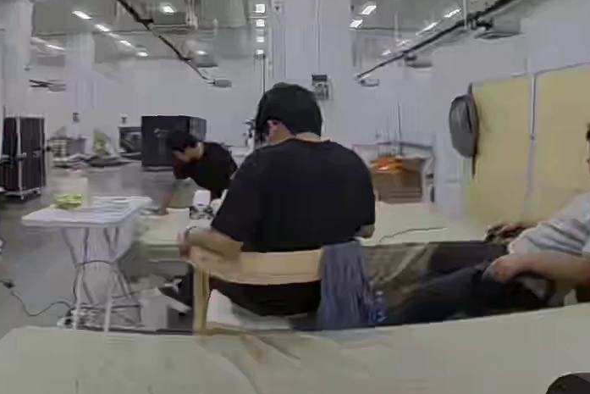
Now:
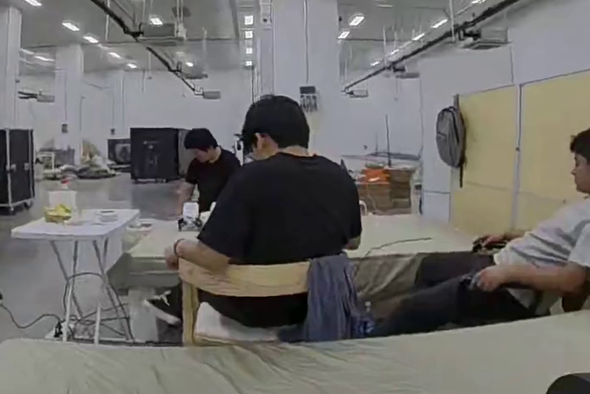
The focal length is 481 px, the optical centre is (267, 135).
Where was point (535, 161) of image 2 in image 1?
[549, 150]
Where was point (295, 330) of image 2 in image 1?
[308, 318]
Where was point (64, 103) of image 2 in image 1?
[75, 92]
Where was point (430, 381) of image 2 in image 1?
[443, 373]
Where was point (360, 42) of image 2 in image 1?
[372, 31]
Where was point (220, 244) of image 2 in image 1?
[233, 231]
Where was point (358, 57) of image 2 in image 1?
[370, 46]
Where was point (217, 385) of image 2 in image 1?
[227, 374]
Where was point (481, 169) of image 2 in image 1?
[494, 159]
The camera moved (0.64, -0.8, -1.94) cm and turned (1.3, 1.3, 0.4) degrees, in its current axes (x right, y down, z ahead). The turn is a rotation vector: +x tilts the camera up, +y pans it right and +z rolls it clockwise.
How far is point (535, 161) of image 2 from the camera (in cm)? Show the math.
In image 1: (549, 150)
Lens distortion: too large to triangulate
Depth ~ 248.6 cm
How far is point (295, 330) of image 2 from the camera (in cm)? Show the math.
In image 1: (308, 318)
Lens distortion: too large to triangulate
Depth ~ 145.5 cm
